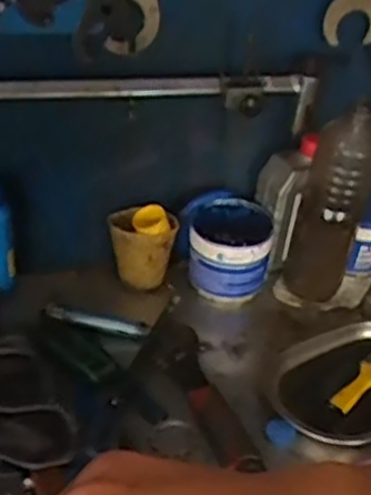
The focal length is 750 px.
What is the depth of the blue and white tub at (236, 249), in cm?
94.1
